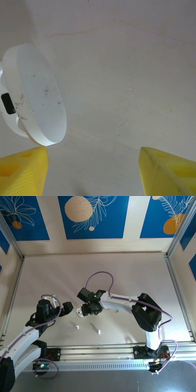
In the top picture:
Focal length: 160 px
what sideways move puts the gripper in line with the white case at 7,104, in m? Reply in plain English.
Estimate: 0.062 m to the left.

Along the gripper's forward direction, how far do the fingertips have left to the white case at 7,104, in m? Reply in plain English.
Roughly 0.032 m ahead of the tips.

In the wrist camera, up or down from the end effector centerline, how far is the white case at 7,104, in m? Reply in plain English.
You need 0.016 m up.

